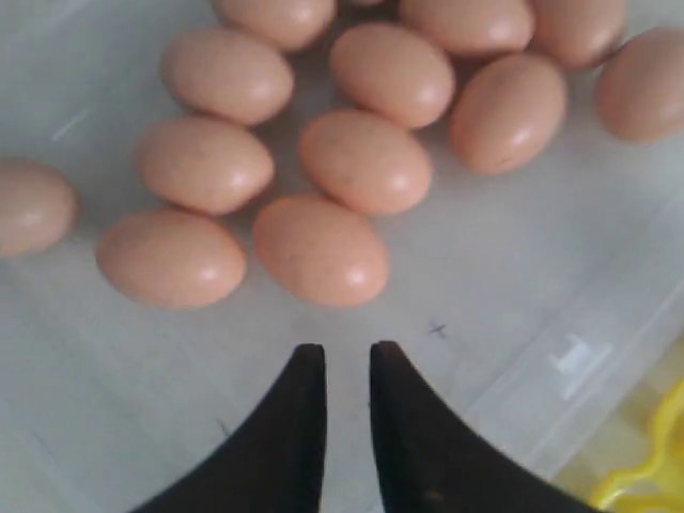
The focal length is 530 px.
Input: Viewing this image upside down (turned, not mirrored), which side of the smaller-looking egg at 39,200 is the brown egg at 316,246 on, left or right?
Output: left
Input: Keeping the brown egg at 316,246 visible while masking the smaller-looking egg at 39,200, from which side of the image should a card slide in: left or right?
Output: left
